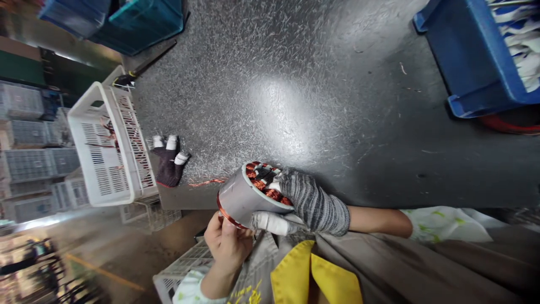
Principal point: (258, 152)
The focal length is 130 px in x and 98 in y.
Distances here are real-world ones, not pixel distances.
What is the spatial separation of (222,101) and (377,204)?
1.278 feet

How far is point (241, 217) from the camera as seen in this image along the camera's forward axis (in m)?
0.17

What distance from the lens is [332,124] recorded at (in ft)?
0.74

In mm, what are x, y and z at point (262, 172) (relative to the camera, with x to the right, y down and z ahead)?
(7, 49, 243)

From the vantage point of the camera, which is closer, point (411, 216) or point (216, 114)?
point (411, 216)

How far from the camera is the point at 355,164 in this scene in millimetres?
217

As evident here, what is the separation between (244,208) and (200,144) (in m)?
0.26

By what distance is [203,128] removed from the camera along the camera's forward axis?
1.113 feet

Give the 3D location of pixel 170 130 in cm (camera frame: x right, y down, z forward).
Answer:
(-25.7, -8.5, 39.2)

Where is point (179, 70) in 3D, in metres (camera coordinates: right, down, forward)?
(-0.210, -0.285, 0.356)

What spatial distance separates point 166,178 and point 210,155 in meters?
0.17

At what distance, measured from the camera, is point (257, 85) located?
0.890ft

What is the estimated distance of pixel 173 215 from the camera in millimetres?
1560

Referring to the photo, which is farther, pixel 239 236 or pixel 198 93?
pixel 198 93

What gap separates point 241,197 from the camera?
0.553ft

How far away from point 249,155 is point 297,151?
101 mm

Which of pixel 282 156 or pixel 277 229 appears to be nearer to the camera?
pixel 277 229

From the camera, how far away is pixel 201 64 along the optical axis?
1.060 ft

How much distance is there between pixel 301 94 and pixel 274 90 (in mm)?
54

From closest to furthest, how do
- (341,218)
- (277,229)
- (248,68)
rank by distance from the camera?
(277,229) < (341,218) < (248,68)

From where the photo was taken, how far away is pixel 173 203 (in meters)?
0.41

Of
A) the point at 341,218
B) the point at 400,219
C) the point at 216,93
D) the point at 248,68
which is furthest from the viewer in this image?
the point at 216,93

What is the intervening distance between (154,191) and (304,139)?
59.7 cm
